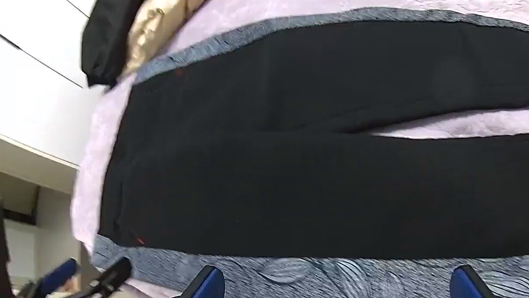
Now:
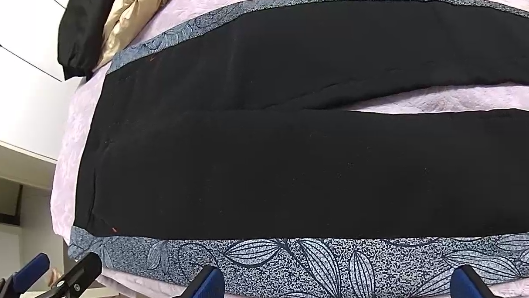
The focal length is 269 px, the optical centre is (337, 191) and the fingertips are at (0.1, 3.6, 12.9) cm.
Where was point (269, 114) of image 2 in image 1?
[301, 137]
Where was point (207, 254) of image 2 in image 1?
[240, 271]
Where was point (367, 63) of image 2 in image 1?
[397, 87]
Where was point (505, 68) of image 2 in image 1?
[528, 91]
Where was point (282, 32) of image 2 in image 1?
[312, 53]
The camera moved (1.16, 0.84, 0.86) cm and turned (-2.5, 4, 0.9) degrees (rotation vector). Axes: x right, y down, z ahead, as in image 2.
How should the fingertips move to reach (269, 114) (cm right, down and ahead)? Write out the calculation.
Match in image 1: (301, 137)
Lens distortion: too large to triangulate
Depth ≈ 22.4 cm
Right of the camera ≈ -6.0 cm
Down from the camera ≈ -6.7 cm
Offset = (right, down, depth) - fingertips = (-6.0, -6.7, 22.4) - (0.1, 3.6, 12.9) = (-6.1, -10.3, 9.5) cm
Would closing now pinch that exact spot? no
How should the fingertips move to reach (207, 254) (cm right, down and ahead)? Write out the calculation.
Match in image 1: (240, 271)
Lens distortion: too large to triangulate
Depth ≈ 21.0 cm
Right of the camera ≈ -11.3 cm
Down from the camera ≈ 5.5 cm
Offset = (right, down, depth) - fingertips = (-11.3, 5.5, 21.0) - (0.1, 3.6, 12.9) = (-11.4, 1.9, 8.1) cm
Would closing now pinch that exact spot? no
